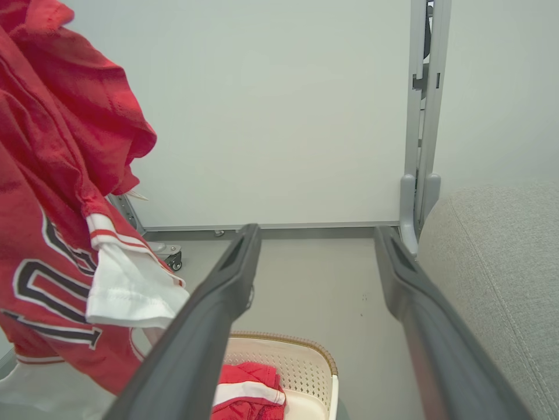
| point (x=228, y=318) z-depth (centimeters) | 8.2 |
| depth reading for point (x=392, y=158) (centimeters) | 77.3 |
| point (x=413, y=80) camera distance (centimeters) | 66.8 |
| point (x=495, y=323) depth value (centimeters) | 28.5 |
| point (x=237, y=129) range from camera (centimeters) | 83.7 |
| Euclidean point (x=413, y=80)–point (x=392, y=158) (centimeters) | 20.4 |
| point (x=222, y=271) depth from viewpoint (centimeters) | 8.9 |
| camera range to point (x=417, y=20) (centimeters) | 60.6 |
